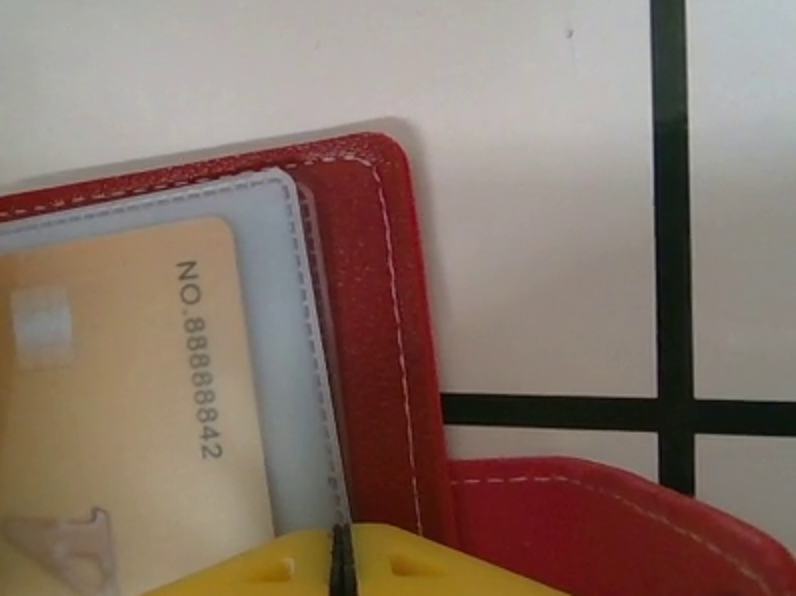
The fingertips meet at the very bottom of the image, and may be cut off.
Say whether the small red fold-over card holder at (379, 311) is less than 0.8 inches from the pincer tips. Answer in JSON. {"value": false}
